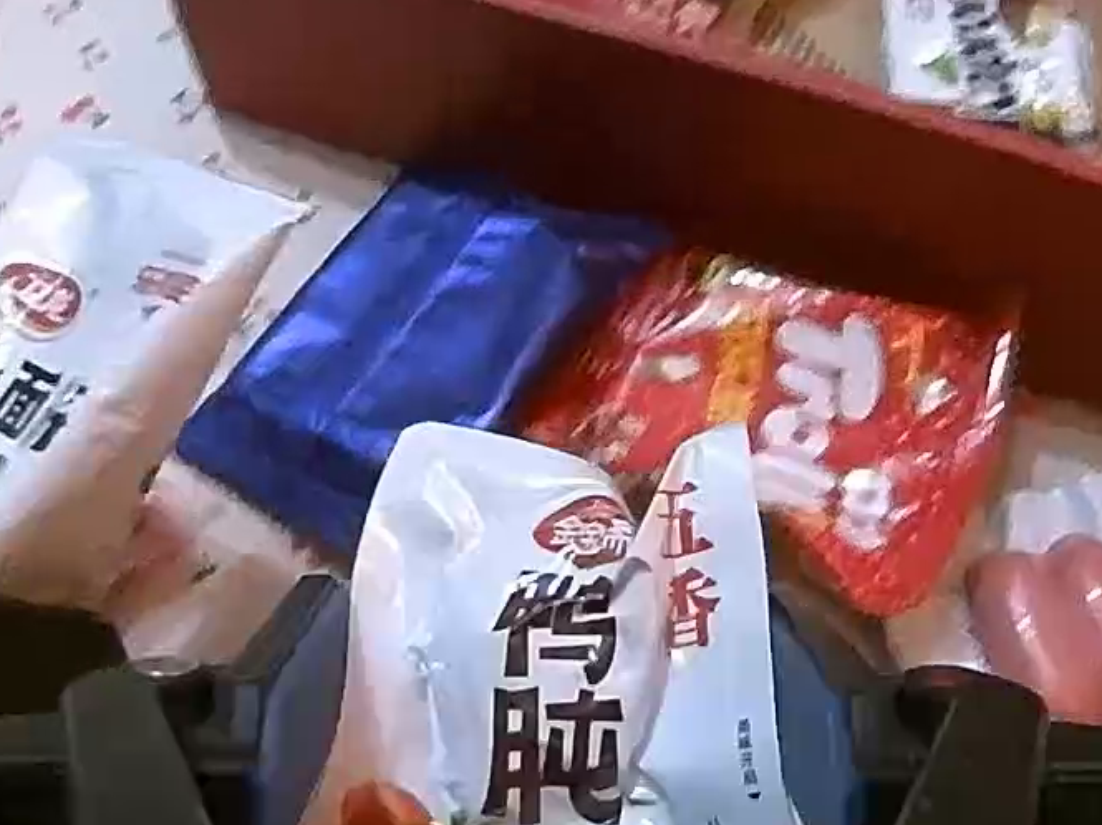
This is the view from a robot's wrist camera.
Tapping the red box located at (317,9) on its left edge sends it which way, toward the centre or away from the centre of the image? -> toward the centre
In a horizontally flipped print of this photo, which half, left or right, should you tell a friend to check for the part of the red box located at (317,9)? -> right
